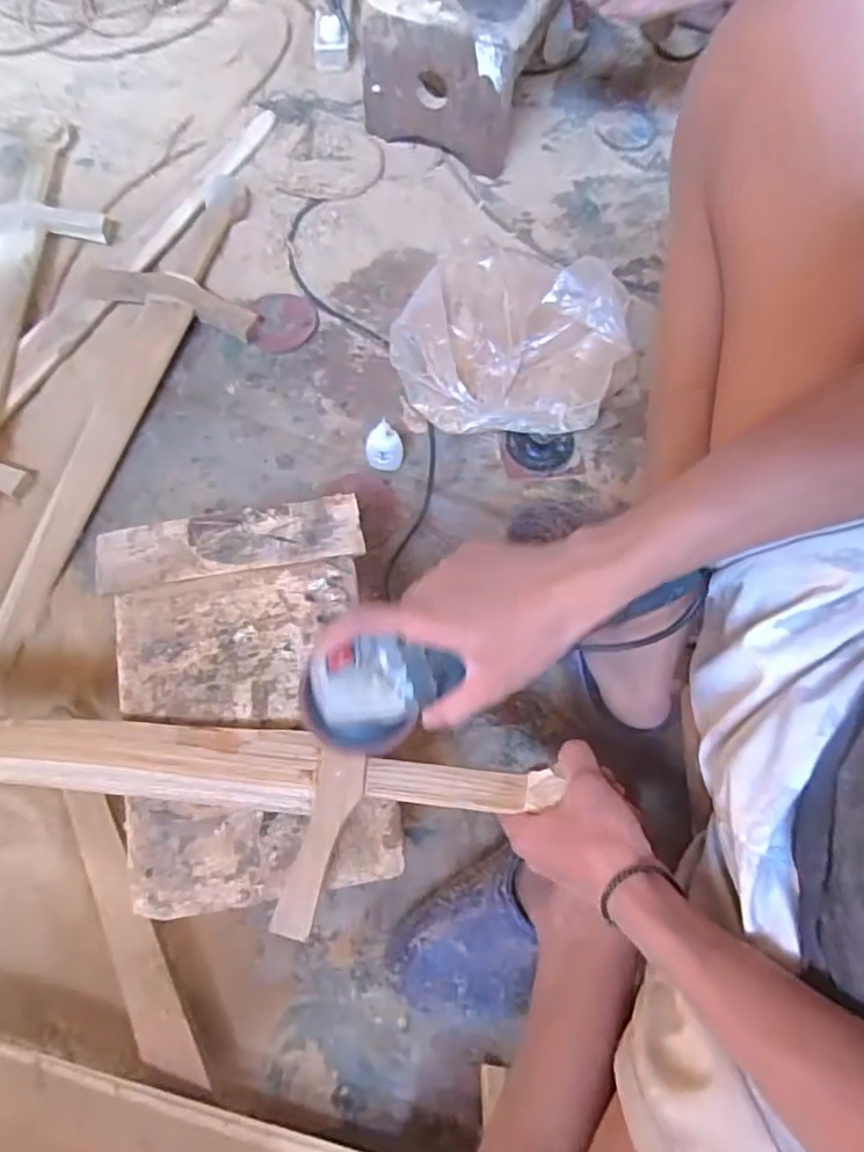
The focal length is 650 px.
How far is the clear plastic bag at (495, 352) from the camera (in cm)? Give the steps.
Edge pixels: (390, 343), (632, 343)
Real size ≈ 29.8 cm
Size in pixels = 632 − 390 = 242 px
Distance from the camera = focal length × real size / size in pixels = 650 × 29.8 / 242 = 80.0 cm
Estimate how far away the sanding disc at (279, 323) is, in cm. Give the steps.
Edge pixels: (252, 327), (318, 327)
Real size ≈ 8.9 cm
Size in pixels = 318 − 252 = 66 px
Distance from the camera = focal length × real size / size in pixels = 650 × 8.9 / 66 = 87.7 cm
